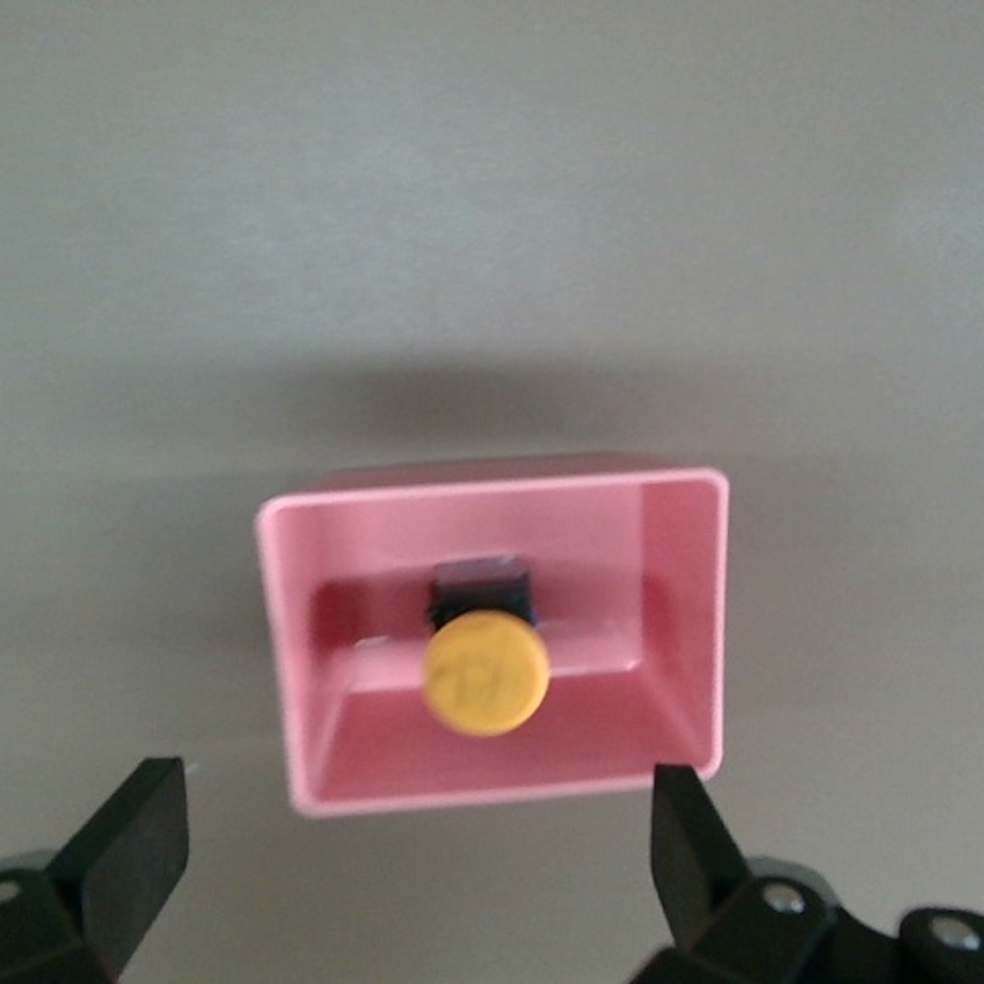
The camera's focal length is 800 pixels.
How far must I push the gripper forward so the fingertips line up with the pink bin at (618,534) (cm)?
15.9 centimeters
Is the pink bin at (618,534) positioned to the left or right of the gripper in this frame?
right
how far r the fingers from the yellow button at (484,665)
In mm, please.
77 millimeters
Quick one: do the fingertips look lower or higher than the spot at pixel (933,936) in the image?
higher
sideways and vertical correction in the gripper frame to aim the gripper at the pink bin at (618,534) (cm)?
right 6.8 centimeters and up 2.6 centimeters
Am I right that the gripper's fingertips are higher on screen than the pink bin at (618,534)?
no
